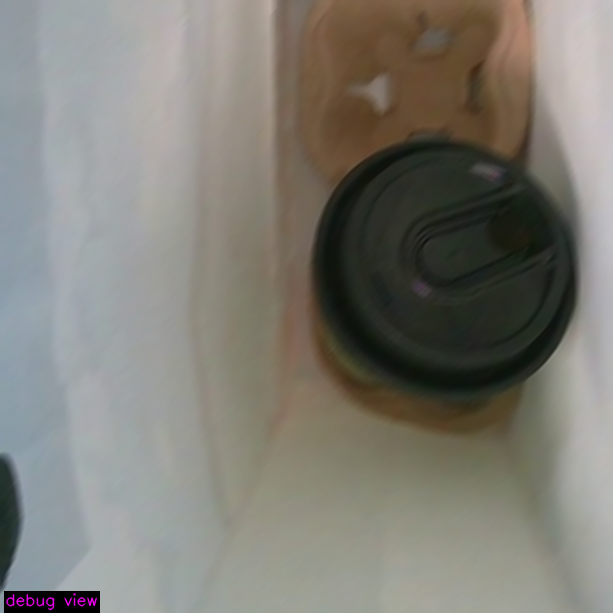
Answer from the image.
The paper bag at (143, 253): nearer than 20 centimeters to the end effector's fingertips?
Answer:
Yes.
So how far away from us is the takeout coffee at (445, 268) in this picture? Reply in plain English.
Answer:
Close to 20.1 centimeters.
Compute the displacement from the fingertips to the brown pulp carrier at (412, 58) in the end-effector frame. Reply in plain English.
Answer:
4.8 centimeters to the right, 1.5 centimeters up and 25.6 centimeters forward in the hand's frame.
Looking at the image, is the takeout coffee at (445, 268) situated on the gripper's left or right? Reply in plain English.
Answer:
Looks like right.
